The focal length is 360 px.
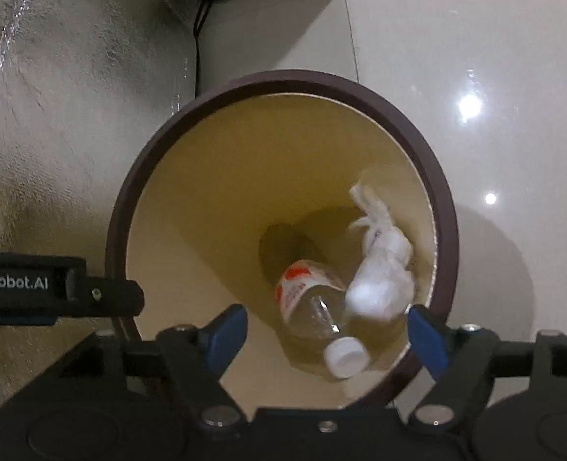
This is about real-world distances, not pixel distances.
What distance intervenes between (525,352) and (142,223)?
0.898 ft

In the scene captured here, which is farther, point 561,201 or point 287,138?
point 561,201

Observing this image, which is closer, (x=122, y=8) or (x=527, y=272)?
(x=527, y=272)

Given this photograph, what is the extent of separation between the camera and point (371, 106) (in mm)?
208

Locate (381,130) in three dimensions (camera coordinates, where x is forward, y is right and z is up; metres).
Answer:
(0.218, 0.061, 0.063)

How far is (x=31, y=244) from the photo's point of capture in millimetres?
281

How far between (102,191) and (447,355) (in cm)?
38.9

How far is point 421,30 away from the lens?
0.48 metres

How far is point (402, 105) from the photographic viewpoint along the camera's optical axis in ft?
1.55

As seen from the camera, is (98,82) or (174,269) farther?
(98,82)

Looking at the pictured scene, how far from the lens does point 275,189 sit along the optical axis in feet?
1.24

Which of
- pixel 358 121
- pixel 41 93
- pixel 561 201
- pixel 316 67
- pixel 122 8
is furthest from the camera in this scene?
pixel 316 67

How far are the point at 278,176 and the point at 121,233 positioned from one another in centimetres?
16.3

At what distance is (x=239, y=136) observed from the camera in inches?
11.53

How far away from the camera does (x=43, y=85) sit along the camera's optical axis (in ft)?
0.96

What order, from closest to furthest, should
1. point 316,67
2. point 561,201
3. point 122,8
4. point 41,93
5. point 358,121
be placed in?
point 358,121 < point 41,93 < point 561,201 < point 122,8 < point 316,67

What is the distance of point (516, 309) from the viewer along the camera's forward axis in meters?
0.36

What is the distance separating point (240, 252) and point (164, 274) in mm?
116

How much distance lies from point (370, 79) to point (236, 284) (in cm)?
35.0

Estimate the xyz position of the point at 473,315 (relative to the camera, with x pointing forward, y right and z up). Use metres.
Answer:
(0.384, 0.224, -0.104)

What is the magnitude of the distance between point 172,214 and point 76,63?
22.8 centimetres

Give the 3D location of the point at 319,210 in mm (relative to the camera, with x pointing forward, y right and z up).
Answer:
(441, 44, 24)

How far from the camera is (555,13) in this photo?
0.40m
